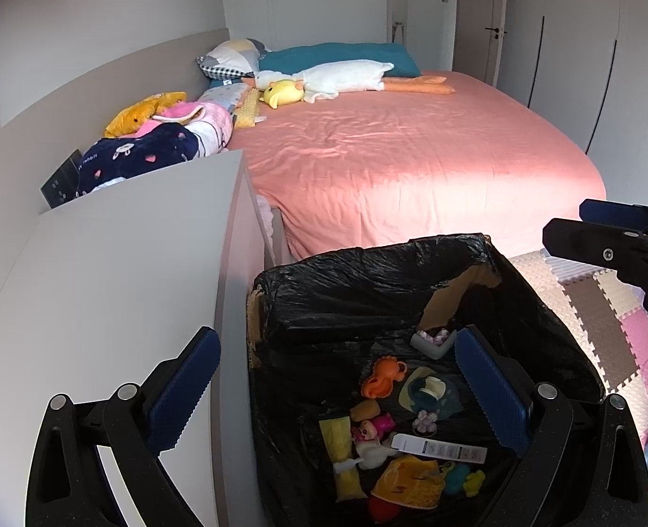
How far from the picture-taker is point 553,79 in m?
1.310

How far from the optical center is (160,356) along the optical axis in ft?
0.601

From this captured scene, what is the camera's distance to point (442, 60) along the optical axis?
3025 millimetres

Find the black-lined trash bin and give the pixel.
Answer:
(362, 284)

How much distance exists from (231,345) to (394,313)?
0.275m

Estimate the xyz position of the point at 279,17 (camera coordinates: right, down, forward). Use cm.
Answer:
(-46.2, -228.0, 194.1)

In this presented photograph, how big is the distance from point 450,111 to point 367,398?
1.273m

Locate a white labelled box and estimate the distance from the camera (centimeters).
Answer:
(439, 448), 31.4 centimeters

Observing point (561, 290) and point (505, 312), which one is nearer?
point (505, 312)

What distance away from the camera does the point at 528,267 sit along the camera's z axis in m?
1.064

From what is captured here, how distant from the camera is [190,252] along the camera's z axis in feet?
0.825

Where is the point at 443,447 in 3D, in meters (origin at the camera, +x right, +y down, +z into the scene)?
(0.159, 0.257, 0.315)

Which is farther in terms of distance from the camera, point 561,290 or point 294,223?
point 561,290

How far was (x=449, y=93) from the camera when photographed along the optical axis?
4.209 ft

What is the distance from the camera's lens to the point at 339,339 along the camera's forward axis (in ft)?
1.399

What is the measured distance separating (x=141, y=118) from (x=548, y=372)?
96.0cm

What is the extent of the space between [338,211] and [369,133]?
0.401 metres

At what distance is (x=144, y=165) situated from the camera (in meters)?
0.453

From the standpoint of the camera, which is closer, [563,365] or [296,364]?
[563,365]
